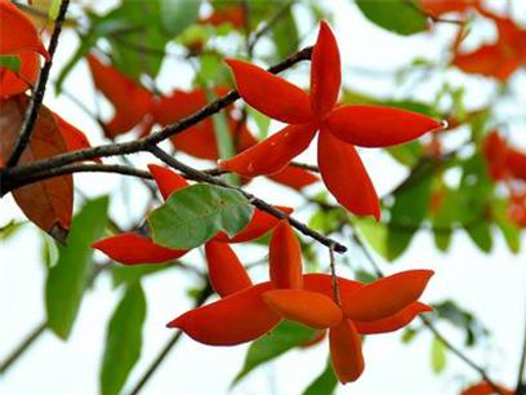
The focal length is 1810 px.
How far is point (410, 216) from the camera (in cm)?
153.9
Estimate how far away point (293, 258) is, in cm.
78.8
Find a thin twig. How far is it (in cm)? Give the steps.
Location: (248, 195)
Edges: (150, 149), (346, 249)
Span in the image = sqrt((346 - 150)^2 + (249 - 149)^2) = 220 px
Actual span ≈ 9.6 cm
Depth = focal length * actual span / span in the image = 1810 * 9.6 / 220 = 79.0 cm
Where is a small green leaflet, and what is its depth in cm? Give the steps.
Location: (74, 267)
Edges: (53, 331), (98, 198)
Span in the image = sqrt((98 - 53)^2 + (331 - 198)^2) = 140 px
Actual span ≈ 9.9 cm
Depth = focal length * actual span / span in the image = 1810 * 9.9 / 140 = 128.0 cm
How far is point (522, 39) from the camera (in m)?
1.558
